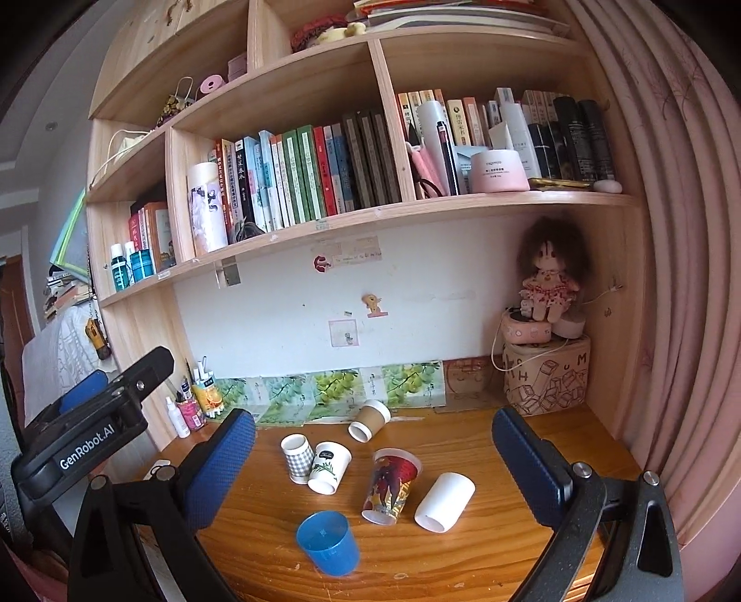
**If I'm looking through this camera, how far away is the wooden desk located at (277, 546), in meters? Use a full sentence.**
Looking through the camera, the wooden desk is about 0.340 m away.

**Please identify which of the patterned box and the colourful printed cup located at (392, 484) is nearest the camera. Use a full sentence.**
Of the patterned box and the colourful printed cup located at (392, 484), the lower depth value goes to the colourful printed cup.

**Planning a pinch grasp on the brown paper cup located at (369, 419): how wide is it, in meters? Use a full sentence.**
From the image, the width of the brown paper cup located at (369, 419) is estimated at 0.062 m.

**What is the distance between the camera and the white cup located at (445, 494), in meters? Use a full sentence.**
The photo places the white cup located at (445, 494) at a depth of 0.358 m.

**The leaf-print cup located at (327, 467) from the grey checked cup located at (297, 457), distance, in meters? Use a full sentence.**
The real-world distance between the leaf-print cup located at (327, 467) and the grey checked cup located at (297, 457) is approximately 0.063 m.

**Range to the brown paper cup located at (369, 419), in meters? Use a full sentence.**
Relative to the camera, the brown paper cup located at (369, 419) sits at a depth of 0.595 m.

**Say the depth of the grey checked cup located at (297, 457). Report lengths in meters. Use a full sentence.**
The grey checked cup located at (297, 457) has a depth from the camera of 0.476 m.

